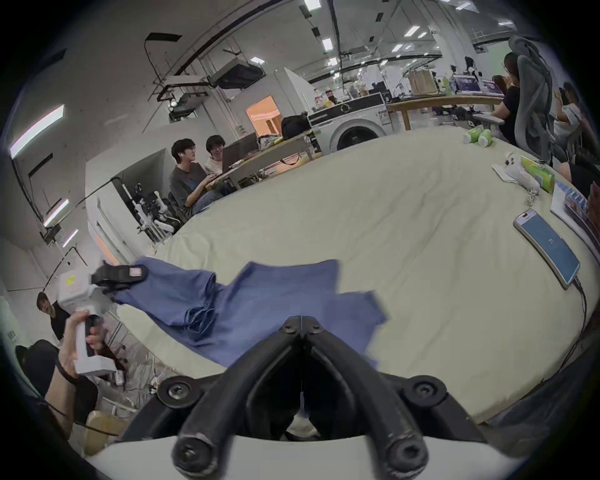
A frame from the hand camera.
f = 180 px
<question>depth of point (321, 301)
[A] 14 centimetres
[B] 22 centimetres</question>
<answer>[B]</answer>
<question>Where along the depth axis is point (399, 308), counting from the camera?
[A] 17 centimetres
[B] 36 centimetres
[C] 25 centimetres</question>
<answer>[A]</answer>
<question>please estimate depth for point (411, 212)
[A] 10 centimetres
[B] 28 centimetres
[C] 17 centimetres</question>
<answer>[B]</answer>
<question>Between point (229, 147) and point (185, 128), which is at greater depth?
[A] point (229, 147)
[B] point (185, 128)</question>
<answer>[B]</answer>
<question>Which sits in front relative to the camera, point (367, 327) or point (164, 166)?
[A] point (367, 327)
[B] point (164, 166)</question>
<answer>[A]</answer>
